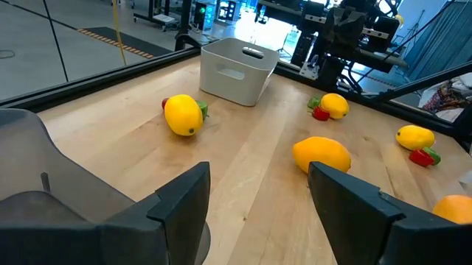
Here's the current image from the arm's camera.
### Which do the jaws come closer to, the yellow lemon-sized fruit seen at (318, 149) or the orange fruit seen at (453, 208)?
The yellow lemon-sized fruit

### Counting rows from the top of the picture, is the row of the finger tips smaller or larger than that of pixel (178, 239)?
Smaller

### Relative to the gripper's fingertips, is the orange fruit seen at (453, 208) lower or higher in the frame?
Lower

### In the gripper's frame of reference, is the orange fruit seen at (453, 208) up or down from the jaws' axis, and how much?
12.7 cm down

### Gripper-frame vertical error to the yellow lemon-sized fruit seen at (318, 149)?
7.0 cm down

